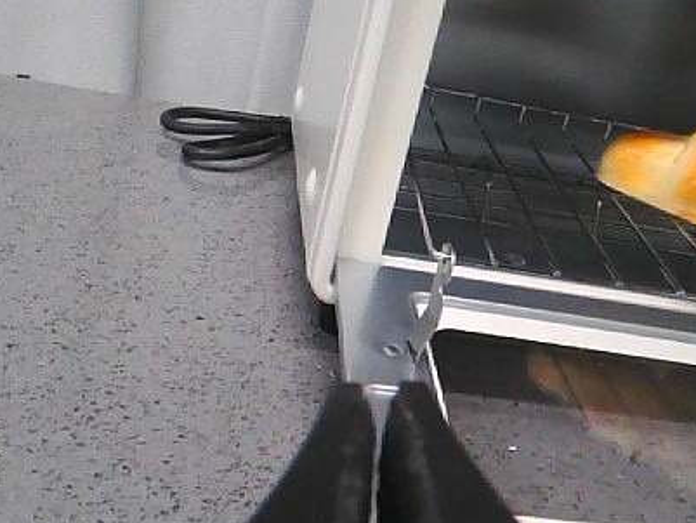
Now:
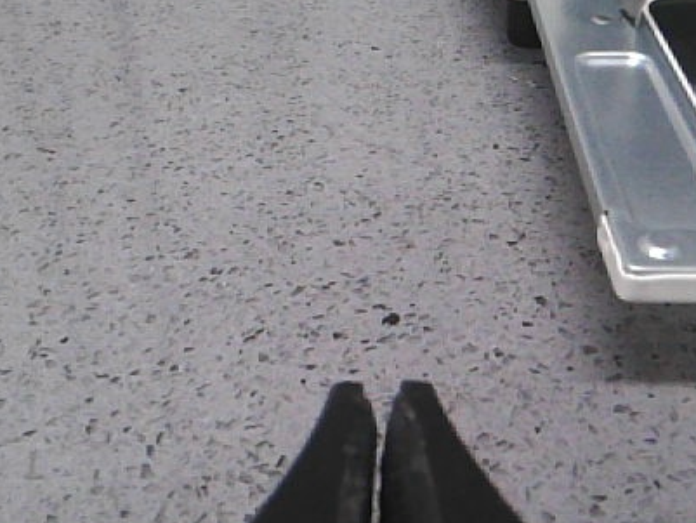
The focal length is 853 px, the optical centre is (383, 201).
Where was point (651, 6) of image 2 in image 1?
[433, 339]
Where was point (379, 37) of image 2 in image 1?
[205, 306]
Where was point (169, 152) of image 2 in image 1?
out of view
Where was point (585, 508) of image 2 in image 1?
out of view
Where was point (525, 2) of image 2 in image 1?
[333, 308]
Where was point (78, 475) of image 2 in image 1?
out of view
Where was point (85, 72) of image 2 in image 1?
out of view
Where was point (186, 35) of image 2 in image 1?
[22, 281]
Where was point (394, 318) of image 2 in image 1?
out of view
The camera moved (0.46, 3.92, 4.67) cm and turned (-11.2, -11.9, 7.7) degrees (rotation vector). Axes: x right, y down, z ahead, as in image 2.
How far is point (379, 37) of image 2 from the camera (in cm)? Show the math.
In image 1: (205, 306)
Lens distortion: small
With the camera's turn undone = (205, 306) rotated by (11.2, 11.9, -7.7) degrees = (389, 149)
Shift in y = 149 - 37 = 112 px
Pixels from centre = 149 - 201 = -52 px
Depth = (focal length * move down - pixels from centre * move ahead) / shift = (853 * 3.92 - (-52) * 4.67) / 112 = (3343.76 - (-242.84)) / 112 = 3586.6 / 112 = 32.0 cm
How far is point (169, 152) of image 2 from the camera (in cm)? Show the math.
In image 1: out of view, so can't triangulate
Estimated depth: about 25.8 cm
